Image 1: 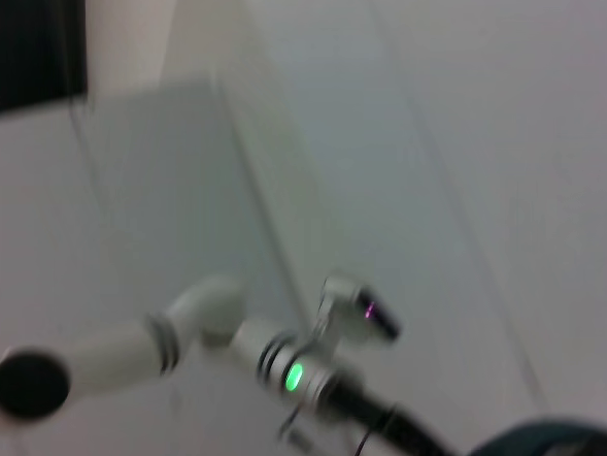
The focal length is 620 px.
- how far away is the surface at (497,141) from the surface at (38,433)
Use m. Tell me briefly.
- 1.153 meters
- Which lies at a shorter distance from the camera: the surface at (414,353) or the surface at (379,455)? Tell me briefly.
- It's the surface at (414,353).
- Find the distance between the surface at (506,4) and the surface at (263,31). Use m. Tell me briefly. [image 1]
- I'd say 0.610 meters.
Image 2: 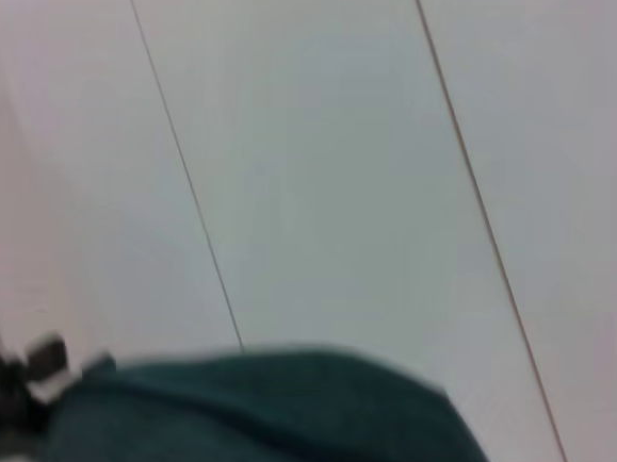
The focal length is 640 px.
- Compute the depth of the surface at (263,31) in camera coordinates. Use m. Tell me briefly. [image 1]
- Its depth is about 1.157 meters.
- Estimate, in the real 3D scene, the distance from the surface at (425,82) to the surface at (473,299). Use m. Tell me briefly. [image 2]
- approx 0.187 meters
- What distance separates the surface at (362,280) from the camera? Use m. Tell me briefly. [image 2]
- Maybe 0.621 meters.
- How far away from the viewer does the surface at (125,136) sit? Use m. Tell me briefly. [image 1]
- Somewhere near 1.492 meters.
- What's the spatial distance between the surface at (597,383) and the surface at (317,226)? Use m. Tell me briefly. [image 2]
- It comes to 0.289 meters.
